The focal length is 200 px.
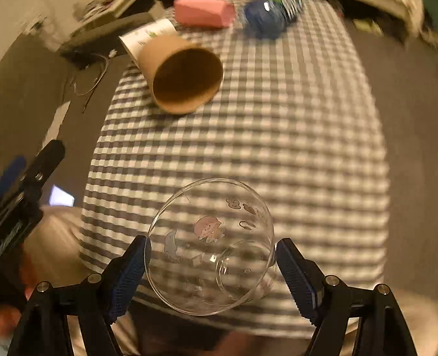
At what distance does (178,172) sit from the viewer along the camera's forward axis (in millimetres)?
224

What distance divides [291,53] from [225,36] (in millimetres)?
114

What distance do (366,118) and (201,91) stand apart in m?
0.215

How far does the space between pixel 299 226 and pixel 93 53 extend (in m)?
1.041

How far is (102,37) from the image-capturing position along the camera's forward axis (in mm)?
575

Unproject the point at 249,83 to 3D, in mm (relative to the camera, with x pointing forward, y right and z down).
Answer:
(234, 40, -122)

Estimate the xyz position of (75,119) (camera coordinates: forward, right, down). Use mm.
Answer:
(619, -571, -244)

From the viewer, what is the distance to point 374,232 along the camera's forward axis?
0.158 m

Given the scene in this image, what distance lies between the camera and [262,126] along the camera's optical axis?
0.215m

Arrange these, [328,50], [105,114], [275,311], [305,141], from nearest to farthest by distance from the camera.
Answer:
[275,311], [305,141], [328,50], [105,114]

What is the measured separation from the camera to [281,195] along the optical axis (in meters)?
0.193

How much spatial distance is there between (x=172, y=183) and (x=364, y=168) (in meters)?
0.221

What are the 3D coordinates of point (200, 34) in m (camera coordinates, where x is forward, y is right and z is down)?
(0.283, -0.031, -0.256)

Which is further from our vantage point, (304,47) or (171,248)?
(304,47)

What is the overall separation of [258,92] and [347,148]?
0.126 m

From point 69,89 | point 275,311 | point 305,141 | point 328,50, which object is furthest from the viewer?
point 69,89

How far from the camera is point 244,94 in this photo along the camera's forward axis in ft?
0.757

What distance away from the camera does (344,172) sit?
18.2 centimetres

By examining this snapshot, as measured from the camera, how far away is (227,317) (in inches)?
6.72

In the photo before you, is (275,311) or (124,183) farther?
(124,183)

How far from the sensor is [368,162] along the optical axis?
0.176 m

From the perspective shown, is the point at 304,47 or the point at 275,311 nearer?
the point at 275,311

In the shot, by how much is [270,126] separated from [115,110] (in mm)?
238
